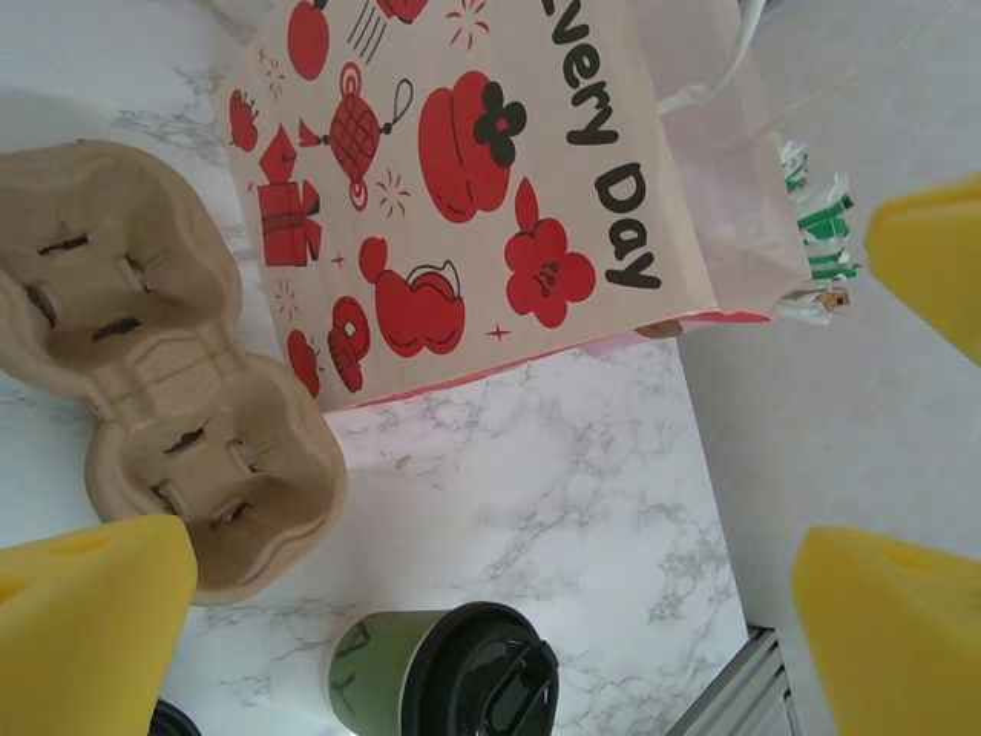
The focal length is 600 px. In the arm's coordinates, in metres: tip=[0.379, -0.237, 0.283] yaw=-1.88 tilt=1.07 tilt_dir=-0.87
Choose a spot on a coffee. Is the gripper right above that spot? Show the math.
Coffee: pixel (445, 675)
Spot straight below the gripper: (100, 555)
Offset right in the image ~ 0.121 m
Offset up in the image ~ -0.049 m
Image right, in the arm's axes = (cos(yaw), sin(yaw)) = (cos(-1.88), sin(-1.88)) = (-0.304, -0.953)
Image up, in the arm's axes = (-sin(yaw), cos(yaw)) = (0.953, -0.304)
Move = offset right * image right + offset up * image up = 0.121 * (-0.304, -0.953) + (-0.049) * (0.953, -0.304) = (-0.083, -0.100) m
Target = tip + move = (0.379, -0.237) + (-0.083, -0.100) = (0.296, -0.337) m
Distance to move = sqrt((-0.083)**2 + (-0.100)**2) = 0.130 m
Lined up (within 0.02 m)? 0.130 >= 0.02, so no
